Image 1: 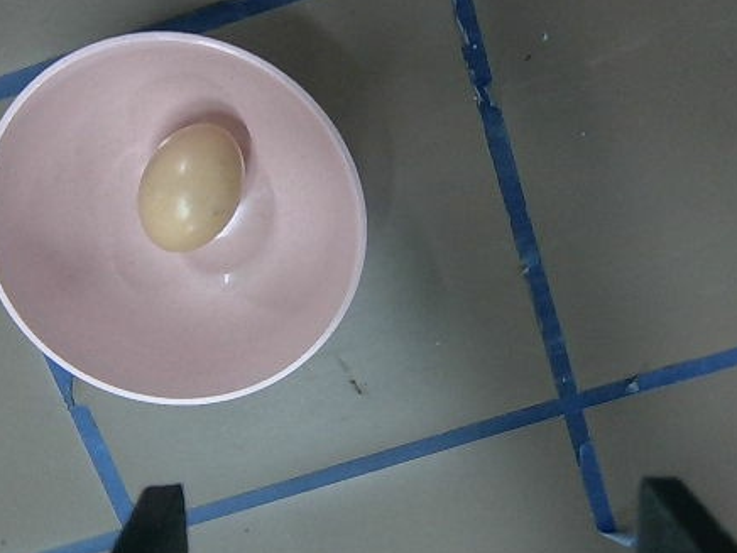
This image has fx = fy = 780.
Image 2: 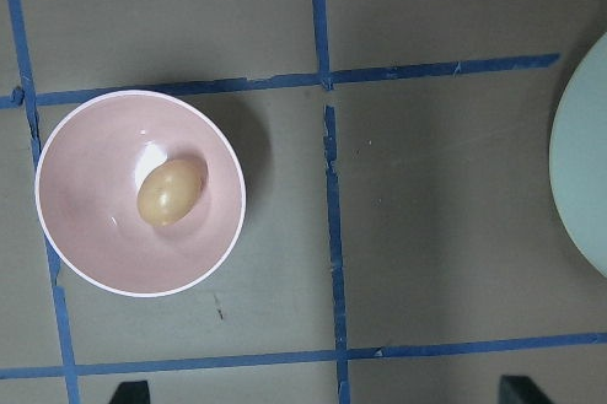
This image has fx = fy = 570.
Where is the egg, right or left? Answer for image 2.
left
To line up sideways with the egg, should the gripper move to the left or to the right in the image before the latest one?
left
